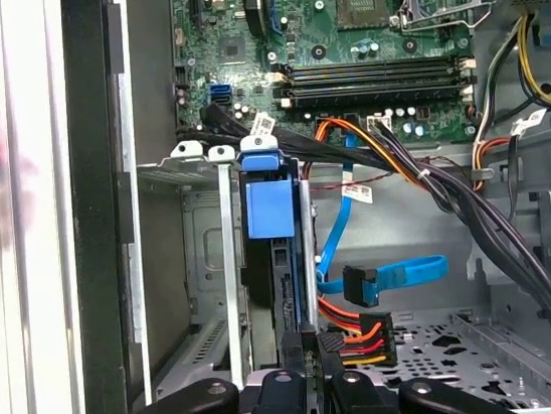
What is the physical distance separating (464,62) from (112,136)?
267 mm

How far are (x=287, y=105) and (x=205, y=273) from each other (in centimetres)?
15.5

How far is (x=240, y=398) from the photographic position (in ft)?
0.366

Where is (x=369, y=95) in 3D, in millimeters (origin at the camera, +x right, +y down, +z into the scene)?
(73, -86, 304)

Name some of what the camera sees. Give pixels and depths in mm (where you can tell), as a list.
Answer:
- blue data cable [397,274]
- orange power cables [357,334]
- metal cage [191,166]: 213 mm

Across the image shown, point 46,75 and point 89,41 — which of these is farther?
point 46,75

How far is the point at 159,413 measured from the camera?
9.7cm

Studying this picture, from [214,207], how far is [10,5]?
0.261m

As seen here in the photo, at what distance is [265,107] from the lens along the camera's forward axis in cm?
32.8

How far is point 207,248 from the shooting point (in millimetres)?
343

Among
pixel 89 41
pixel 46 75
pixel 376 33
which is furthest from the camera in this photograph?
pixel 46 75

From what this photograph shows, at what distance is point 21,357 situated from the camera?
35.7cm

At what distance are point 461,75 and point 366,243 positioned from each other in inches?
6.23

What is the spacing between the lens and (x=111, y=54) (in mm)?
178

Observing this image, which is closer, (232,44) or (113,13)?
(113,13)

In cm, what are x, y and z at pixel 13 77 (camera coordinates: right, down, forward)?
(-23.5, -11.7, 35.8)

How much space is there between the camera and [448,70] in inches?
12.35

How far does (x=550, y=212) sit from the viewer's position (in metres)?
0.238
